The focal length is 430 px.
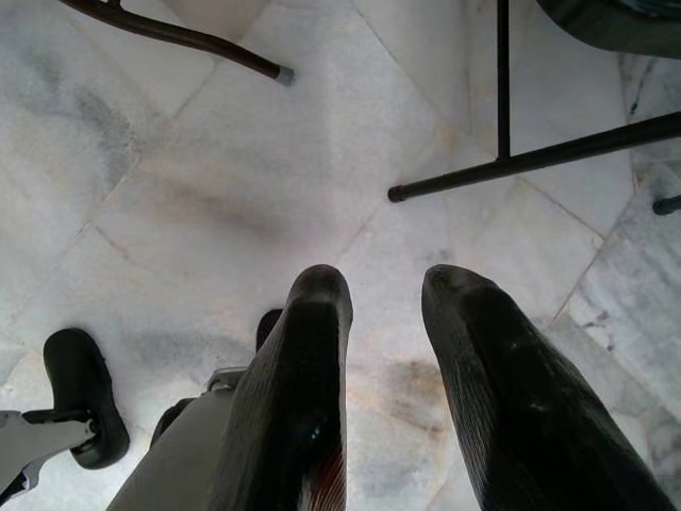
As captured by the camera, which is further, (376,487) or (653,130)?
(376,487)

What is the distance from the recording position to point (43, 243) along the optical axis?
2.029 feet

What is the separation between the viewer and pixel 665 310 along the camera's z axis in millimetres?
682

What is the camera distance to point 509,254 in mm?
667

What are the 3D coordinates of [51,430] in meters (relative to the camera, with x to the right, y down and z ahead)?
(-0.334, 0.208, 0.493)

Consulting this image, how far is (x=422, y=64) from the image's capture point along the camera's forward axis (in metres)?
0.671

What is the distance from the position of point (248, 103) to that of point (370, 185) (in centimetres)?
22.3

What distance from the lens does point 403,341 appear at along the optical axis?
2.125 feet

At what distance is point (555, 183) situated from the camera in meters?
0.680

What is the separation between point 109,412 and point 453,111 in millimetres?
669

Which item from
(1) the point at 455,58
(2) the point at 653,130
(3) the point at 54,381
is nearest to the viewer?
(2) the point at 653,130

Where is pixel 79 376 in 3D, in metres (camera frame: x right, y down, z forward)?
(-0.352, 0.170, 0.574)

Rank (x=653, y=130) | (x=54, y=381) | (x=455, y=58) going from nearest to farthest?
(x=653, y=130), (x=54, y=381), (x=455, y=58)

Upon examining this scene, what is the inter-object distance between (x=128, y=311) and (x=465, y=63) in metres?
0.637

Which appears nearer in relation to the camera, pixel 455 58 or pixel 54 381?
pixel 54 381

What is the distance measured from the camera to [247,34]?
65.6cm

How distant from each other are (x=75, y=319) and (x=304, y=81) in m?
0.488

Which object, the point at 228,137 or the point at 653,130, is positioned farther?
the point at 228,137

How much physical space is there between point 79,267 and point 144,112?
0.812 ft

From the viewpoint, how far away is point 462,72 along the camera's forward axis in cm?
67.4

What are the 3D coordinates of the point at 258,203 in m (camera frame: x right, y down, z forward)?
(-0.124, -0.069, 0.641)

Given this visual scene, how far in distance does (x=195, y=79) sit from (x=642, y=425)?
34.40 inches

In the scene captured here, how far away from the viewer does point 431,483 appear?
643 mm
